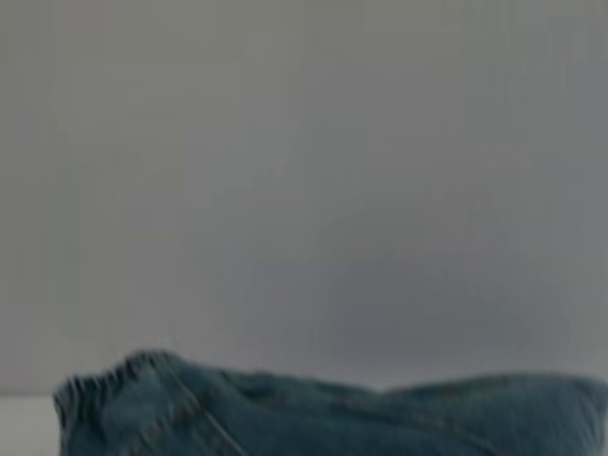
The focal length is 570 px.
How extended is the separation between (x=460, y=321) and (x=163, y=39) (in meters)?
0.277

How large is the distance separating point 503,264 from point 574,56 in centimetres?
12.8

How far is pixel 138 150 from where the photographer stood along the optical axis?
42.7 centimetres

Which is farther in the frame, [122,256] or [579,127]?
[122,256]

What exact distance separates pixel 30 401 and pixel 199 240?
9.96 inches

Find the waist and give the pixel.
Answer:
[90, 393]

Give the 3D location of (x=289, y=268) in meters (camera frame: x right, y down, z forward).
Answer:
(-0.016, 0.029, 0.419)

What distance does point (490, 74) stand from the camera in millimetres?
332

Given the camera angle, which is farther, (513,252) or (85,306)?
(85,306)

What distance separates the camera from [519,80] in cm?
32.8

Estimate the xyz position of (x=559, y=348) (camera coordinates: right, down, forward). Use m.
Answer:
(0.158, 0.076, 0.369)

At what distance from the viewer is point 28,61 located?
429mm

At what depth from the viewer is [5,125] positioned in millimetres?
453

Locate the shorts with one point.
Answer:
(332,418)

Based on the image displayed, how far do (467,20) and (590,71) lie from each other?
0.236 feet

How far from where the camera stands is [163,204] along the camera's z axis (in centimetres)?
43.7

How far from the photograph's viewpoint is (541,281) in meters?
0.359

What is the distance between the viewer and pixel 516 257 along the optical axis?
36.0cm
